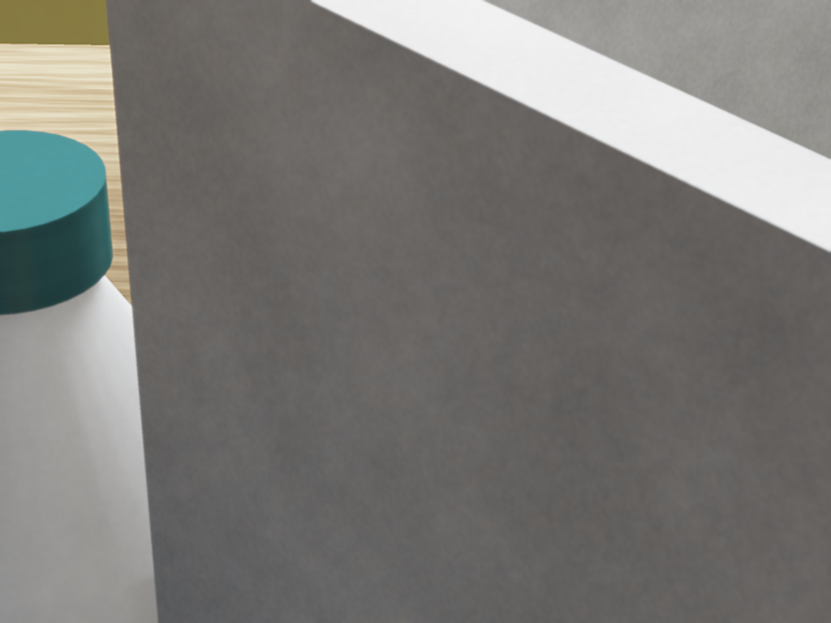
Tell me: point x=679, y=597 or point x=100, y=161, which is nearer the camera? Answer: point x=679, y=597
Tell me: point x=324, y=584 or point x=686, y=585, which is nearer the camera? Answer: point x=686, y=585
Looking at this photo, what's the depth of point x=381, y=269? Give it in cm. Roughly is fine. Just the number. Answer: 36
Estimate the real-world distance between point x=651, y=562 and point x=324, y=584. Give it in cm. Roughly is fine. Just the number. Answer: 7
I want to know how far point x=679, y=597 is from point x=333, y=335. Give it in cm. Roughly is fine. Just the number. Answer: 6
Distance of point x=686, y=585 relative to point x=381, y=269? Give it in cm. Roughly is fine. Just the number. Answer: 5
